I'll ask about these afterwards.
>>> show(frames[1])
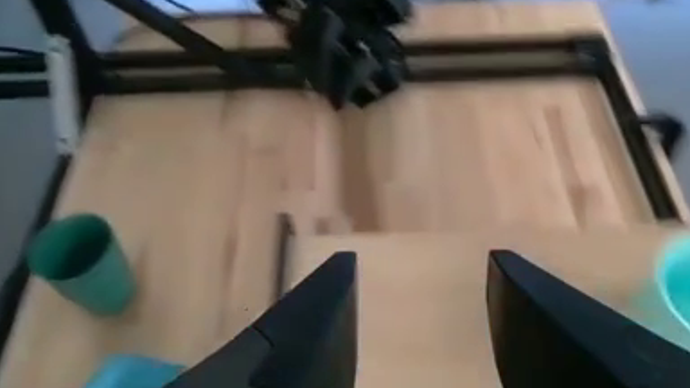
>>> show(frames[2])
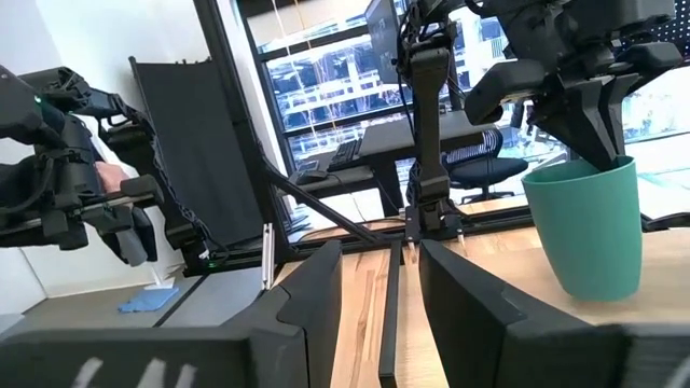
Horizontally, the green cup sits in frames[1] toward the left.
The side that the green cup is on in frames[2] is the right.
